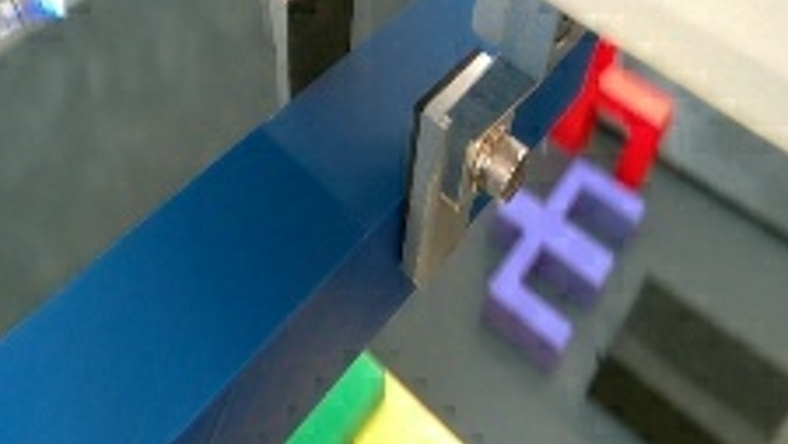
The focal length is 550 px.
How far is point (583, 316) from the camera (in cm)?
46.5
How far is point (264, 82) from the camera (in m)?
0.500
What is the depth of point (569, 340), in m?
0.454
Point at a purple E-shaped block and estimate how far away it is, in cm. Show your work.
Pixel: (551, 242)
Endpoints: (502, 330), (596, 170)
Apparent span = sqrt((596 - 502)**2 + (330 - 170)**2) = 186 px
True span ~ 15.5 cm
Depth = focal length * true span / apparent span = 550 * 15.5 / 186 = 45.8 cm
